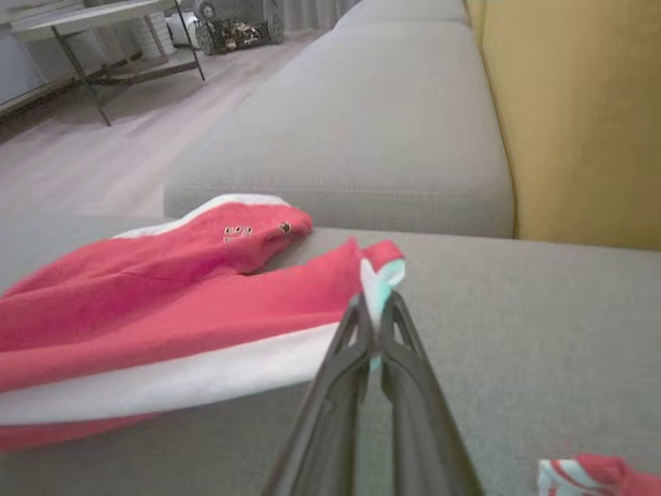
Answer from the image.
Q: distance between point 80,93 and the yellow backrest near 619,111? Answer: Between point 80,93 and the yellow backrest near 619,111, the distance is 303.6 centimetres.
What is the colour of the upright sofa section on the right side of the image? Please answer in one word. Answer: Yellow
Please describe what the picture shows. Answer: A dark two-fingered gripper holds the end of a red and white piece of fabric lying on a grey sofa, with a table and a wheeled object on the floor in the background.
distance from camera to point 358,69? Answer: In this image, the depth of point 358,69 is roughly 78.5 centimetres.
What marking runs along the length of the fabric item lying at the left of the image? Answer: A broad white stripe
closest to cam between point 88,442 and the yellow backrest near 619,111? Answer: Out of point 88,442 and the yellow backrest near 619,111, closest to the camera is point 88,442.
